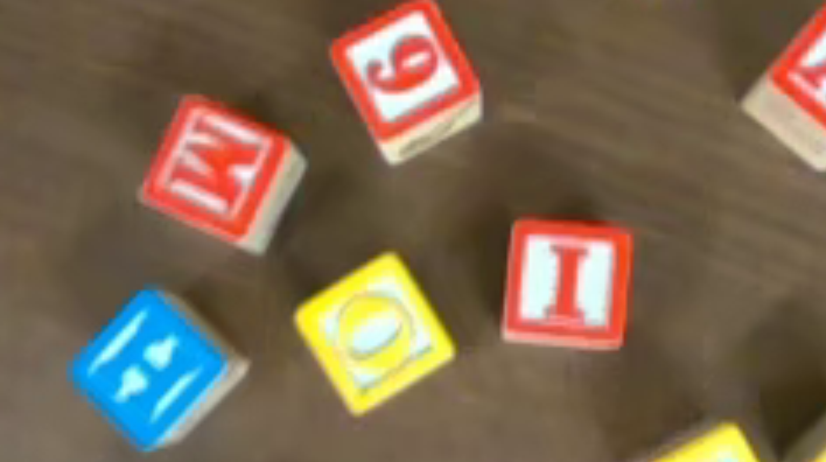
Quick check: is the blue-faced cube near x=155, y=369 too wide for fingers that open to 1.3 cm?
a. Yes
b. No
a
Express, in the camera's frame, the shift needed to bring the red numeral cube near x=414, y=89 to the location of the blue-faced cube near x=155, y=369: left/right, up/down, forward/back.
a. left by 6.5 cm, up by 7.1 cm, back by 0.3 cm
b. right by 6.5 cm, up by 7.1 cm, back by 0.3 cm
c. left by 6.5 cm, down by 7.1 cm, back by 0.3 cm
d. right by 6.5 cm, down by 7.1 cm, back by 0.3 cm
c
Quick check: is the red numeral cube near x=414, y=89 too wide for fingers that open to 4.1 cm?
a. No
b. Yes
a
